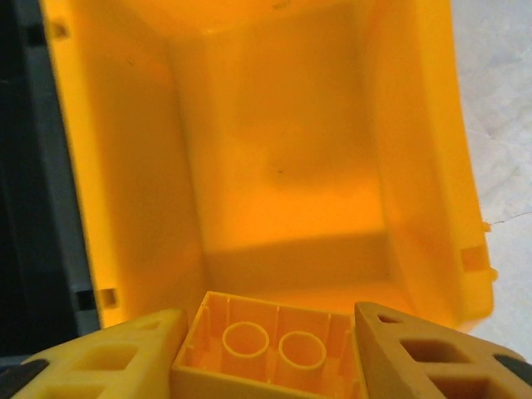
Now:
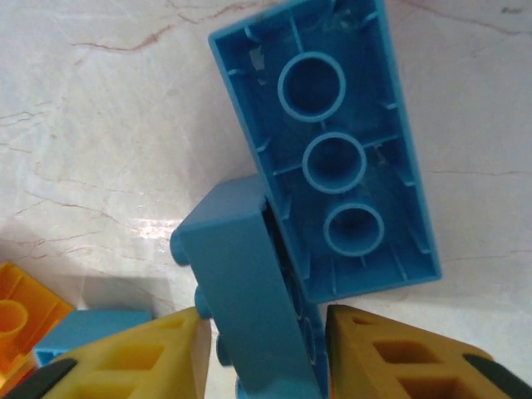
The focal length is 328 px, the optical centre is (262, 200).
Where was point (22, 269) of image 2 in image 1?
out of view
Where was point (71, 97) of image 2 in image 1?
out of view
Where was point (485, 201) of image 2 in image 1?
out of view
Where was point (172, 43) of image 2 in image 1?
out of view
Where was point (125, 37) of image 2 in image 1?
out of view
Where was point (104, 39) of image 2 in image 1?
out of view
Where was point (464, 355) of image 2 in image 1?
on the gripper
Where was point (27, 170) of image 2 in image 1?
out of view
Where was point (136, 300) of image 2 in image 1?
out of view
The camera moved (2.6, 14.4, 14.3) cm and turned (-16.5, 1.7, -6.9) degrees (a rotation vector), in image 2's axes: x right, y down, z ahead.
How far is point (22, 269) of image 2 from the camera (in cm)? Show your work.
Match in image 1: out of view, so can't triangulate
Depth by eye ≈ 12.2 cm
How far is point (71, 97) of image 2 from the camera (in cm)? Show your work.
Match in image 1: out of view, so can't triangulate
Depth by eye ≈ 9.5 cm
